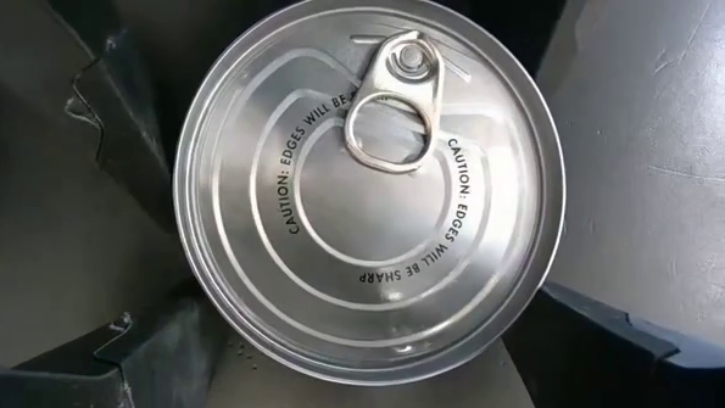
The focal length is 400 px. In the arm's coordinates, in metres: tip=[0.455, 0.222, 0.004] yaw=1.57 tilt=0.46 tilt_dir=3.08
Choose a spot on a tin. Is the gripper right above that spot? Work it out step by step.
Tin: pixel (368, 190)
Where the gripper would land: (372, 286)
Error right in the image: about -0.004 m
Error up in the image: about 0.022 m
Image right, in the arm's axes = (cos(yaw), sin(yaw)) = (cos(1.57), sin(1.57)) = (0.001, 1.000)
Image up, in the arm's axes = (-sin(yaw), cos(yaw)) = (-1.000, 0.001)
Move = error right * image right + error up * image up = -0.004 * (0.001, 1.000) + 0.022 * (-1.000, 0.001) = (-0.022, -0.004) m
New position = tip + move = (0.455, 0.222) + (-0.022, -0.004) = (0.433, 0.218) m
Length of the move = sqrt((-0.022)^2 + (-0.004)^2) = 0.022 m
Lined up (within 0.02 m)? 0.022 >= 0.02, so no
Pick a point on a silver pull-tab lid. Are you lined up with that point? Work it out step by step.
Silver pull-tab lid: pixel (403, 77)
Where the gripper would land: (372, 286)
Error right in the image: about 0.004 m
Error up in the image: about 0.046 m
Image right, in the arm's axes = (cos(yaw), sin(yaw)) = (cos(1.57), sin(1.57)) = (0.001, 1.000)
Image up, in the arm's axes = (-sin(yaw), cos(yaw)) = (-1.000, 0.001)
Move = error right * image right + error up * image up = 0.004 * (0.001, 1.000) + 0.046 * (-1.000, 0.001) = (-0.046, 0.004) m
New position = tip + move = (0.455, 0.222) + (-0.046, 0.004) = (0.409, 0.226) m
Length of the move = sqrt((-0.046)^2 + 0.004^2) = 0.046 m
Lined up (within 0.02 m)? 0.046 >= 0.02, so no
